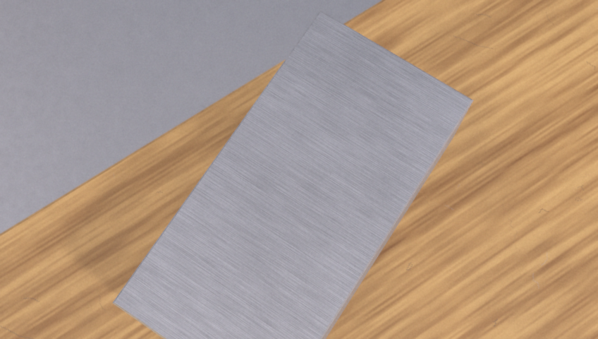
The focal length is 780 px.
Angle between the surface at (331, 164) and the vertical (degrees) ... 90
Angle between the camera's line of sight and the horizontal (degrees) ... 74
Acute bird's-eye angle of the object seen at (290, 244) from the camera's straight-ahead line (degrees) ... 37
